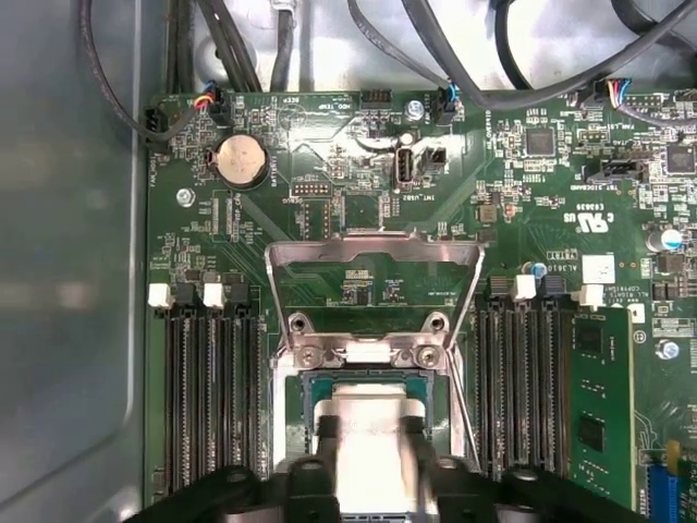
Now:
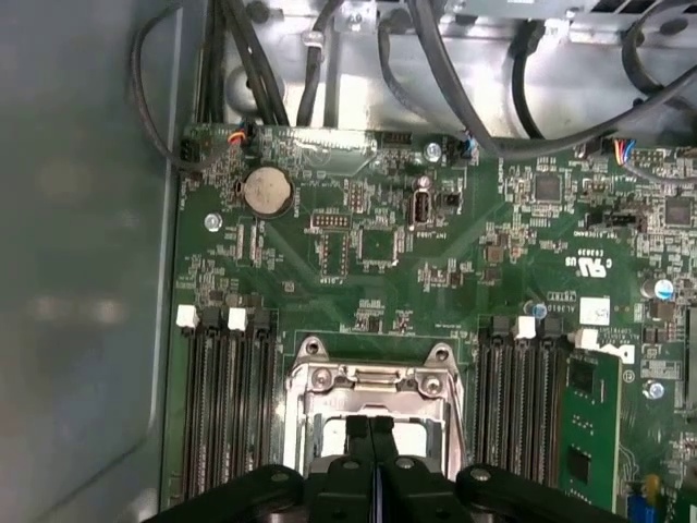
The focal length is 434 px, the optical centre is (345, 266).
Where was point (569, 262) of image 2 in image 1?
[567, 218]
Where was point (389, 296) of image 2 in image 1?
[377, 265]
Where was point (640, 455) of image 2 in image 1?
[658, 422]
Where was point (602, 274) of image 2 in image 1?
[604, 228]
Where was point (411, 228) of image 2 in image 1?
[396, 191]
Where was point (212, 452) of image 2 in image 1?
[196, 443]
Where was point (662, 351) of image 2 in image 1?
[674, 308]
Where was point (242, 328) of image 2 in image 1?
[219, 305]
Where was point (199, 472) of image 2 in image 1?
[184, 465]
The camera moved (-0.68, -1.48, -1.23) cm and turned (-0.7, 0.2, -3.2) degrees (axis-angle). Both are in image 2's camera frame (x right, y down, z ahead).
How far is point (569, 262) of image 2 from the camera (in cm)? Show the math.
In image 1: (567, 218)
Lens distortion: small
Without the rotation = (567, 218) rotated by (0.7, -0.2, 3.2) degrees = (568, 225)
Parallax in y = 225 - 262 = -37 px
Pixels from centre = 225 - 266 = -41 px
Depth = (focal length * move down - pixels from centre * move ahead) / parallax = (434 * (-1.48) - (-41) * (-1.23)) / (-37) = (-642.32 - 50.43) / (-37) = -692.75 / (-37) = 18.7 cm
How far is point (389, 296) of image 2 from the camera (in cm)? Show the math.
In image 1: (377, 265)
Lens distortion: small
Without the rotation = (377, 265) rotated by (0.7, -0.2, 3.2) degrees = (376, 261)
Parallax in y = 261 - 296 = -35 px
Pixels from centre = 261 - 266 = -5 px
Depth = (focal length * move down - pixels from centre * move ahead) / parallax = (434 * (-1.48) - (-5) * (-1.23)) / (-35) = (-642.32 - 6.15) / (-35) = -648.47 / (-35) = 18.5 cm
